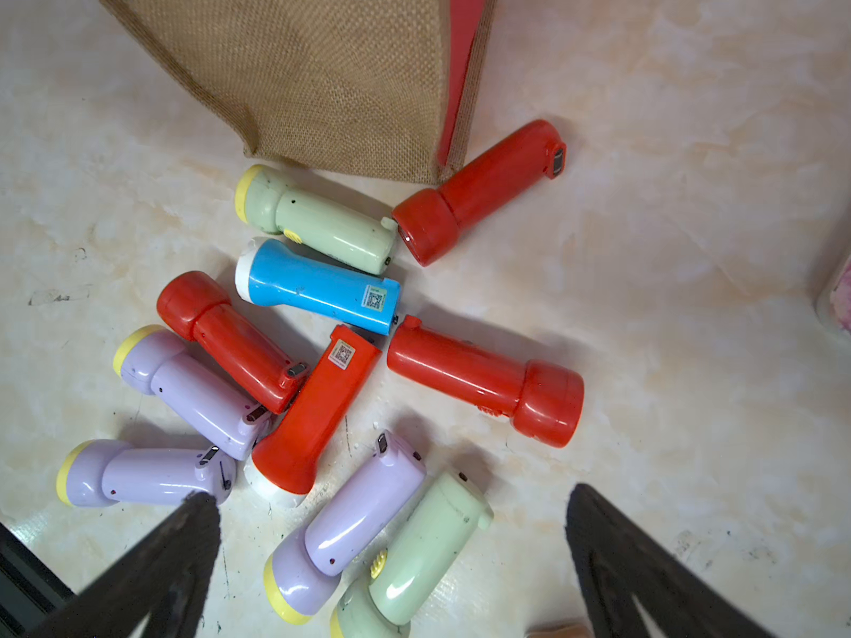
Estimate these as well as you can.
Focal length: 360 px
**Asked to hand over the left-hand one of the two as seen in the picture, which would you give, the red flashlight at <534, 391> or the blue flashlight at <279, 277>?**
the blue flashlight

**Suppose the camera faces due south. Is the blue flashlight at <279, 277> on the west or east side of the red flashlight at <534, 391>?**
east

